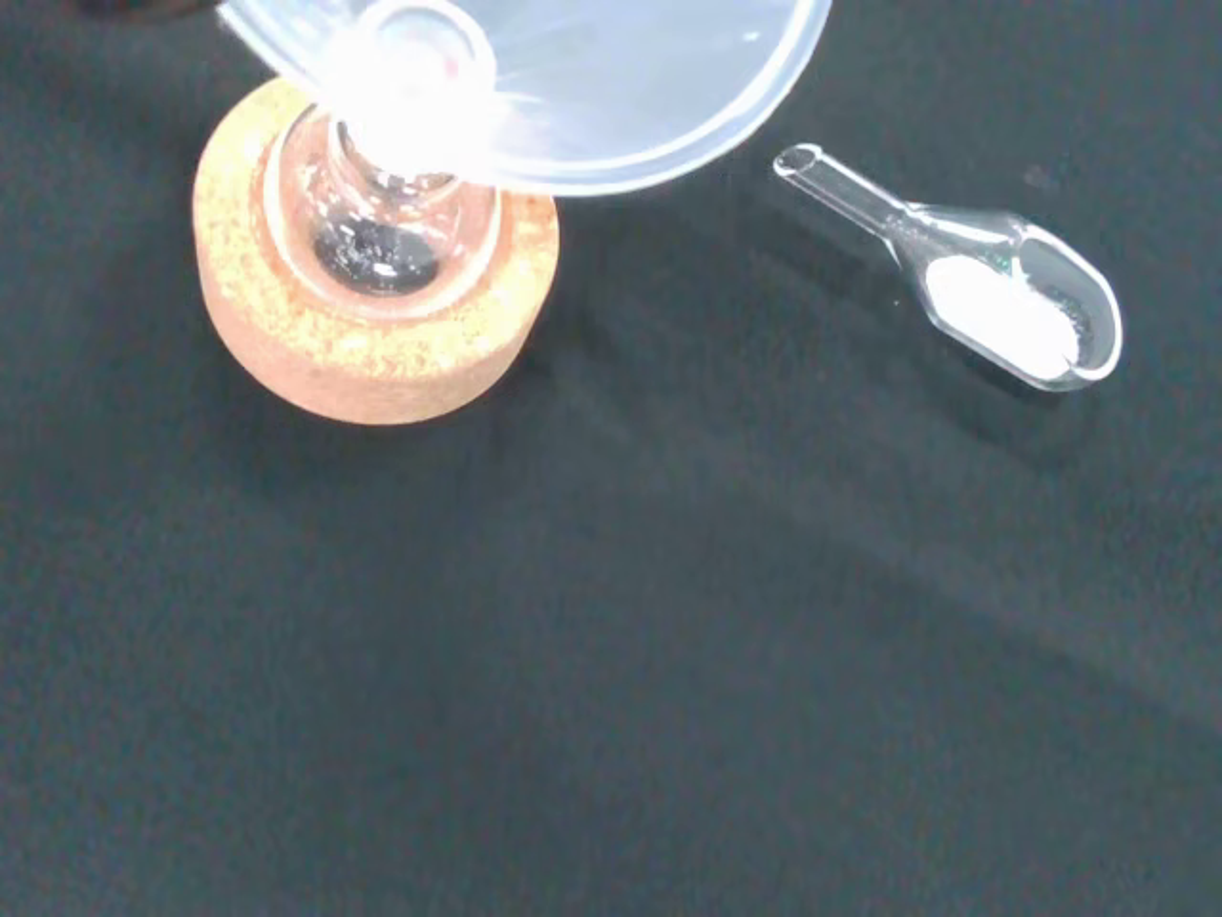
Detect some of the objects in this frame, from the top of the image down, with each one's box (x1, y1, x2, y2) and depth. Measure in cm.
1. round cork ring: [193, 78, 559, 424], 24.5 cm
2. glass weighing scoop: [773, 143, 1123, 392], 32.3 cm
3. white powder: [926, 256, 1079, 380], 32.5 cm

